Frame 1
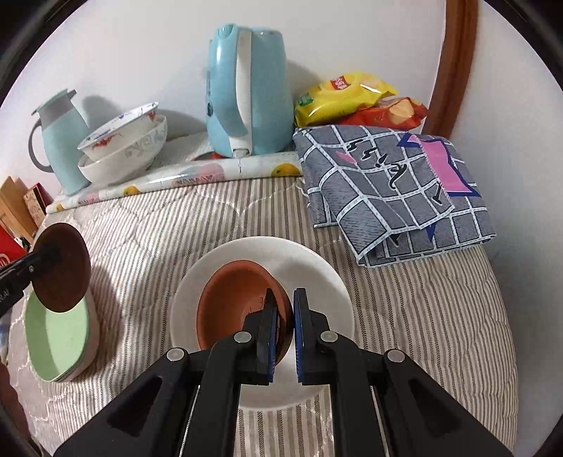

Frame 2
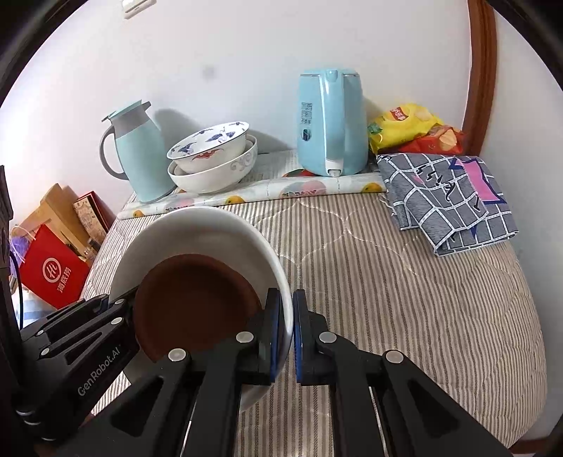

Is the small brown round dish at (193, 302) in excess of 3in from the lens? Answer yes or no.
yes
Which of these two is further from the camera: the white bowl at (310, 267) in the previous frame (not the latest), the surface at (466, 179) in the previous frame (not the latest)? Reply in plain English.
The surface at (466, 179) in the previous frame (not the latest) is the farther one.
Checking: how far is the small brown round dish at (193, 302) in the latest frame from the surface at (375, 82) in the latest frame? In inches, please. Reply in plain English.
That's roughly 21.1in.
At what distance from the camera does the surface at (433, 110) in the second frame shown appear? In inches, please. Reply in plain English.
Roughly 15.4in from the viewpoint.
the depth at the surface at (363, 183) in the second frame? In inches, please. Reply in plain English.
The surface at (363, 183) in the second frame sits about 13.7in away.
